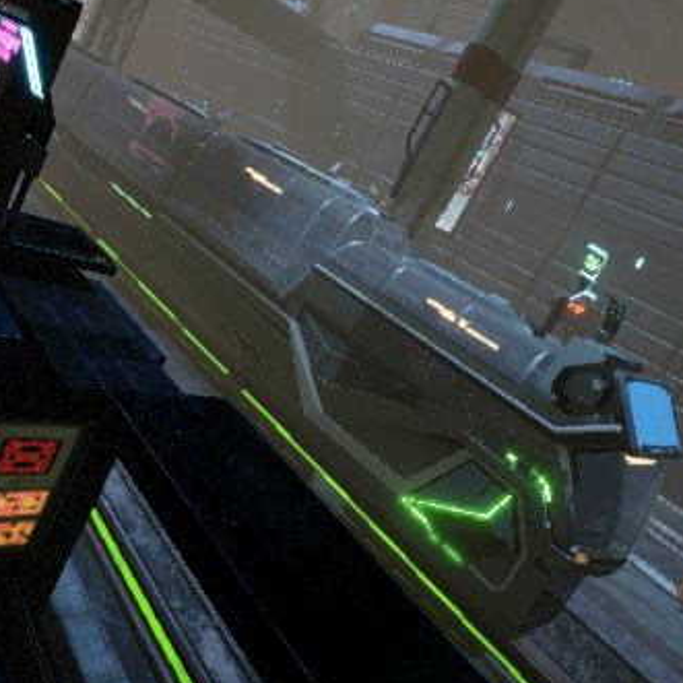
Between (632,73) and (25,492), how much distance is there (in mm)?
55602

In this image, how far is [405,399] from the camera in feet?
45.6

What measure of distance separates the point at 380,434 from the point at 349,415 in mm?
788

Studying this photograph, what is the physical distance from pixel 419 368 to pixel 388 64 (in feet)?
93.6

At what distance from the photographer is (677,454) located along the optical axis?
13105 millimetres

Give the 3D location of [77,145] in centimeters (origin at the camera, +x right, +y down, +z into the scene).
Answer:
(-1025, -761, 2361)

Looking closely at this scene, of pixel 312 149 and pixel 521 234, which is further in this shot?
pixel 312 149

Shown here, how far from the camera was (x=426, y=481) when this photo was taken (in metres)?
13.8

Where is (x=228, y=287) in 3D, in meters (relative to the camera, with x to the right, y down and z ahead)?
(-3.09, -1.47, 17.35)

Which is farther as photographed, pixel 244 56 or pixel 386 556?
pixel 244 56

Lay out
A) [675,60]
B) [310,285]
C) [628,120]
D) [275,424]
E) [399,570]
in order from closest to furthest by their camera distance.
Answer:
[399,570] < [310,285] < [275,424] < [628,120] < [675,60]

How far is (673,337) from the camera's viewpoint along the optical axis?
27773 millimetres

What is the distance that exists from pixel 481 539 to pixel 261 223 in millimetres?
8800

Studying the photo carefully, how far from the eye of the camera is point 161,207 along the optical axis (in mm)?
19866

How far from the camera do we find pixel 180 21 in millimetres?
50495

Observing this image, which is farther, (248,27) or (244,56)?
(244,56)

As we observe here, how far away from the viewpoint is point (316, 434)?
1564 centimetres

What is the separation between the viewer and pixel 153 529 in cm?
1003

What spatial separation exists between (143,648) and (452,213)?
28134 mm

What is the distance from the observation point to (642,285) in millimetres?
28733

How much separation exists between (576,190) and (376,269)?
14270 millimetres

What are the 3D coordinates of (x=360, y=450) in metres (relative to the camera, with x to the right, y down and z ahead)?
(0.26, 2.22, 14.57)

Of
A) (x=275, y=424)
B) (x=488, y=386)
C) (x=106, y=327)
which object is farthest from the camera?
(x=275, y=424)
